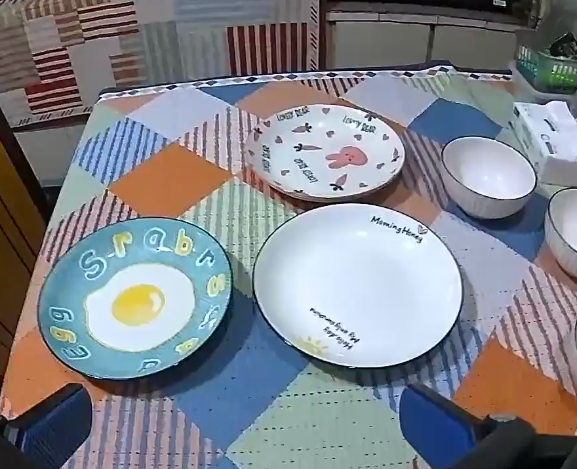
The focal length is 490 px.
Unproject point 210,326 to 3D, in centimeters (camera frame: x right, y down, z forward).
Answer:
(-6.9, 8.1, 42.6)

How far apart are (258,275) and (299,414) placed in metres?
0.139

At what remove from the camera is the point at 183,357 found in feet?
1.322

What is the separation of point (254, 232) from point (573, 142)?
1.469 ft

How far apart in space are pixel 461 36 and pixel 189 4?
0.882 meters

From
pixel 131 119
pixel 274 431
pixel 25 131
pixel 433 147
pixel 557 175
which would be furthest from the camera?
pixel 25 131

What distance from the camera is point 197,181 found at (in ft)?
1.998

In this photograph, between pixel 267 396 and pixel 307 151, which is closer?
pixel 267 396

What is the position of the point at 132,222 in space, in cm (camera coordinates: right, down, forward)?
(-17.0, -1.5, 51.8)

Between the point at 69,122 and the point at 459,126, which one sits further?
the point at 69,122

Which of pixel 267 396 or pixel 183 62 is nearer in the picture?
pixel 267 396

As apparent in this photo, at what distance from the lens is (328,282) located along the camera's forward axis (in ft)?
1.580

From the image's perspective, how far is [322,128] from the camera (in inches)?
26.19

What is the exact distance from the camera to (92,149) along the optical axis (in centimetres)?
67.2

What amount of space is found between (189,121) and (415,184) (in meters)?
0.343

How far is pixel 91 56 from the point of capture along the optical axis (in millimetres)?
1406

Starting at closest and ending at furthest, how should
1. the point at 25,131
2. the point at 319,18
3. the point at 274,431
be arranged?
the point at 274,431 → the point at 319,18 → the point at 25,131

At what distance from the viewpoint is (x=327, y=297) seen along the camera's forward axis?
0.470 m

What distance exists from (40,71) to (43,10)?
21.8cm

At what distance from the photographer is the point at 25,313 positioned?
0.466m

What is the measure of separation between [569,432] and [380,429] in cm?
18.1

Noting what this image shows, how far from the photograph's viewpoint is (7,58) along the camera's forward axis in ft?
4.425

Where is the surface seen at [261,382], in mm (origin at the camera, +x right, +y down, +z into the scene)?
(-22, 129, 414)
